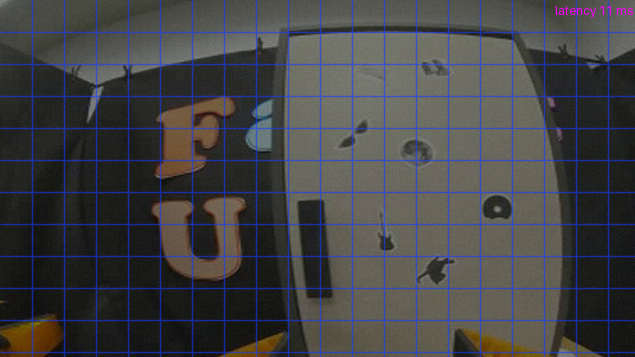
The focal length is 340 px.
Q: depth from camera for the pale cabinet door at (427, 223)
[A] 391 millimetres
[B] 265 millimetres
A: [A]
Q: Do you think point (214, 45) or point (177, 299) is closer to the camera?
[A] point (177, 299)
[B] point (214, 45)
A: [A]
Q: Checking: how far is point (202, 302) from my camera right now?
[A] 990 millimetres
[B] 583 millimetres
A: [A]
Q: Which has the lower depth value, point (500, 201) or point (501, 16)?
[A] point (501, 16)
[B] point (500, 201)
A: [B]
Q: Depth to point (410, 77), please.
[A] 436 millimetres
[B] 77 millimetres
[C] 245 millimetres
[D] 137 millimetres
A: [A]
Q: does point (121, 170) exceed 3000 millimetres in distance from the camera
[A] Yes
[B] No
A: [B]
